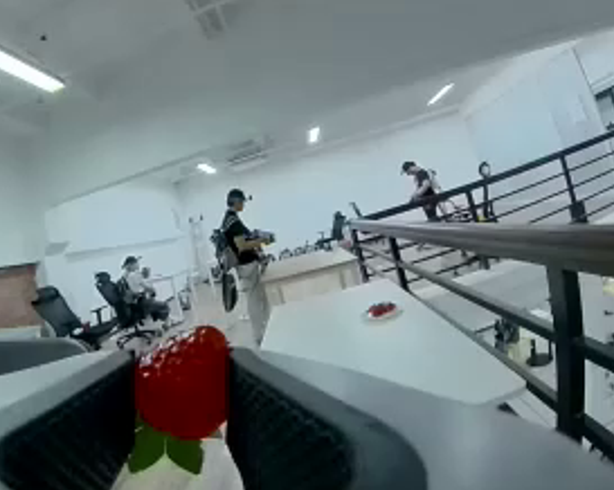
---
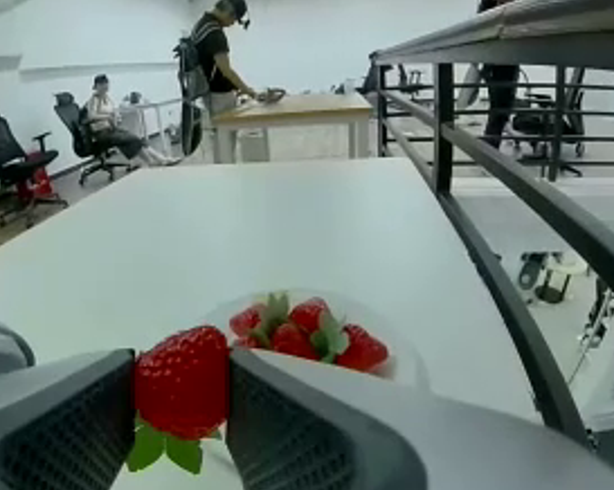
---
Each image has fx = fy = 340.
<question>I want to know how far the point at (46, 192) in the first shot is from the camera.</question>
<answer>From where the picture was taken, the point at (46, 192) in the first shot is about 344 cm away.</answer>
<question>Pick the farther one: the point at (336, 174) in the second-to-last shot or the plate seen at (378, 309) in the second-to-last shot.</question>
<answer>Out of the point at (336, 174) in the second-to-last shot and the plate seen at (378, 309) in the second-to-last shot, the one further from the camera is the point at (336, 174) in the second-to-last shot.</answer>
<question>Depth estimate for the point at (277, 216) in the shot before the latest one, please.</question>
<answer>The point at (277, 216) in the shot before the latest one lies at roughly 788 cm from the camera.</answer>
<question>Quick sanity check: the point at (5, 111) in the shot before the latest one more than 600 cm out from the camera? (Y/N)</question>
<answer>N</answer>
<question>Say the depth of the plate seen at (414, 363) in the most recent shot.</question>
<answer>Seen from the camera, the plate seen at (414, 363) in the most recent shot lies at a depth of 23 cm.</answer>
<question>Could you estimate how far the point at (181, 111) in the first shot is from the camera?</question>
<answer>The point at (181, 111) in the first shot lies at roughly 338 cm from the camera.</answer>
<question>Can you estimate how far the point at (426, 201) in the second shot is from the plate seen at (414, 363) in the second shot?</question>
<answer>The vector from the plate seen at (414, 363) in the second shot to the point at (426, 201) in the second shot has a length of 29 cm.</answer>
